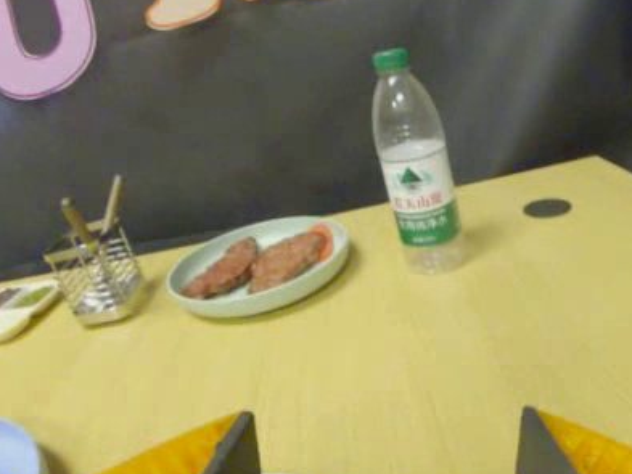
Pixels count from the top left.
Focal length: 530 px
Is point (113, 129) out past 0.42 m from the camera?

Yep

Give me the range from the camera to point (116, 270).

0.591 m

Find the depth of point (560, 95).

0.710 m

